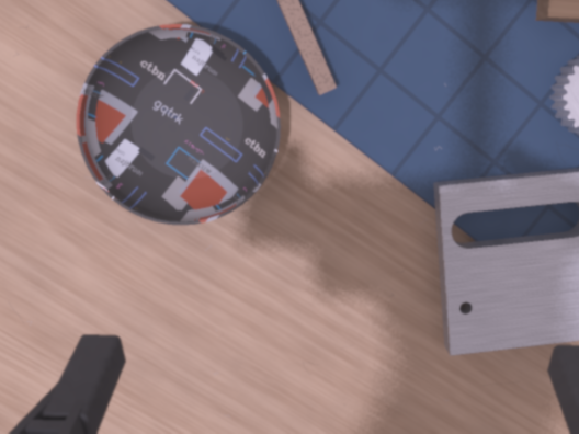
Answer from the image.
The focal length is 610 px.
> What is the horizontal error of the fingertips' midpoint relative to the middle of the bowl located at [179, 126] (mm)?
80
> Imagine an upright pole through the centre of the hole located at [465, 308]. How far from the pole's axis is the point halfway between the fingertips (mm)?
118
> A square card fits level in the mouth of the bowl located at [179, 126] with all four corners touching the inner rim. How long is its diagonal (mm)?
104
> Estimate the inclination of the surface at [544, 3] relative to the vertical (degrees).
1
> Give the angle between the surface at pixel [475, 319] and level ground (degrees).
0
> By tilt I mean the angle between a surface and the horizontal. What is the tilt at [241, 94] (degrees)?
26
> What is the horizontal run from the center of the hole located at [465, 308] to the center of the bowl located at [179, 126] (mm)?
197
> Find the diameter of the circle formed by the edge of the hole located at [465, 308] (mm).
8
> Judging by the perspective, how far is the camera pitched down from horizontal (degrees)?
78
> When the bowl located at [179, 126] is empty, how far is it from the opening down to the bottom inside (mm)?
26
